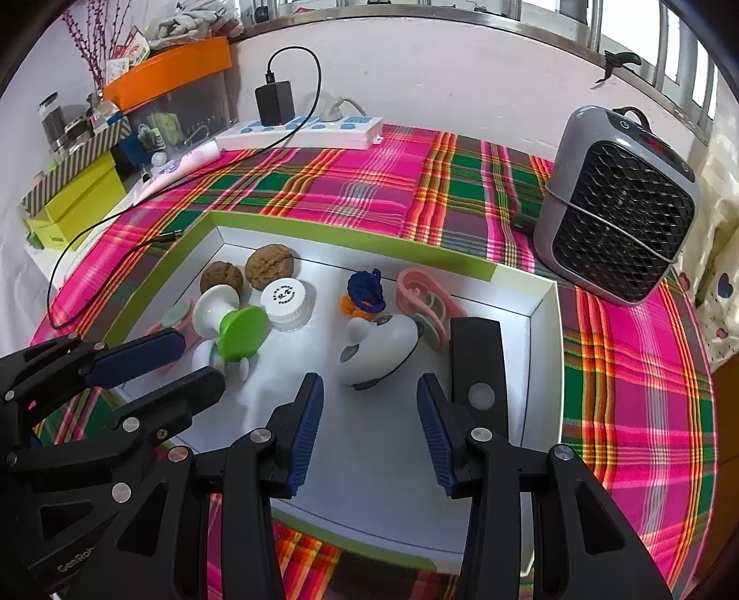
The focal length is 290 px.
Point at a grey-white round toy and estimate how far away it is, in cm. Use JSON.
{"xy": [381, 345], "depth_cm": 12.4}
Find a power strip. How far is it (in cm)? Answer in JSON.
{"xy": [350, 132], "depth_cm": 29.6}
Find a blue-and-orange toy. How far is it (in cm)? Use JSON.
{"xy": [363, 301], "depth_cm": 15.4}
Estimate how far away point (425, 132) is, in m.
0.354
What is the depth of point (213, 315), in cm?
13.6
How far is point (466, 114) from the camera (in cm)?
36.5
